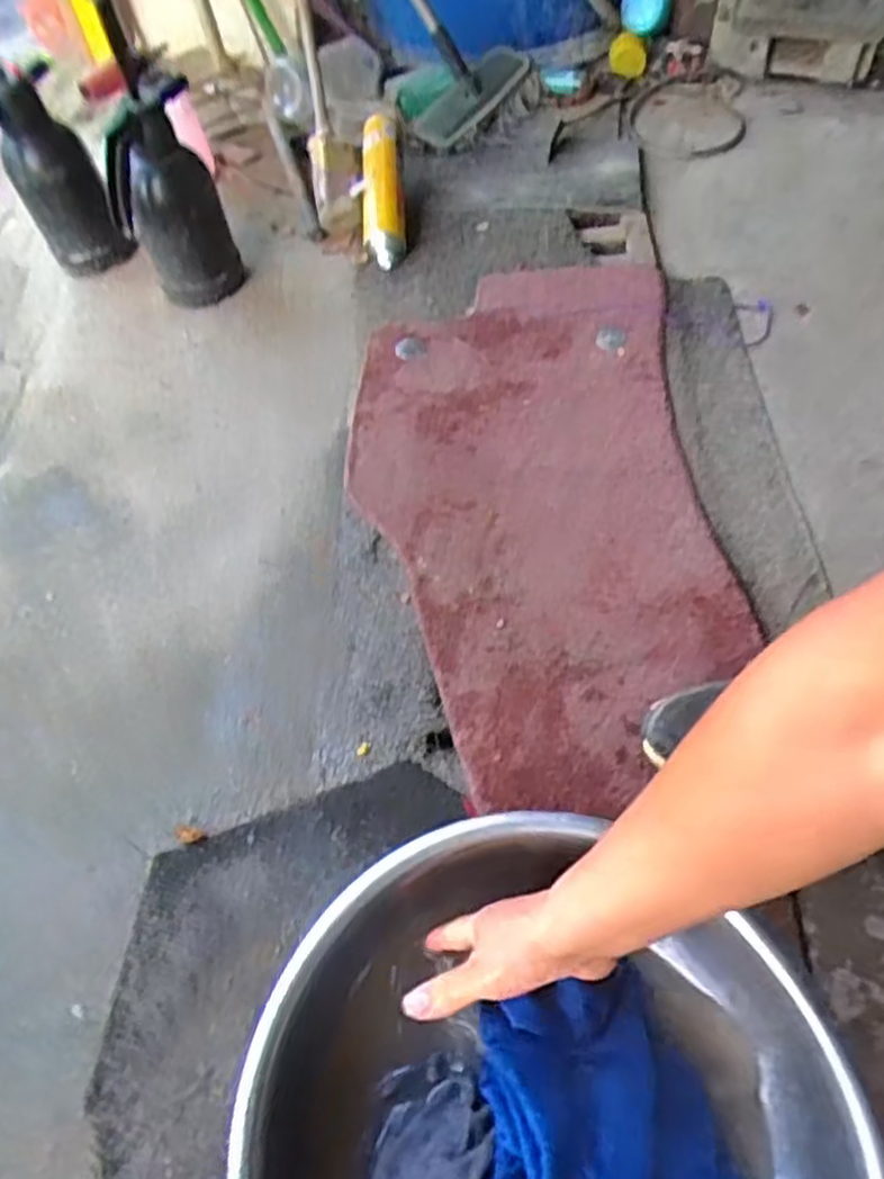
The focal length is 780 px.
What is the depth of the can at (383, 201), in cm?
123.9
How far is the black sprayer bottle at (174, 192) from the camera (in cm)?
112.0
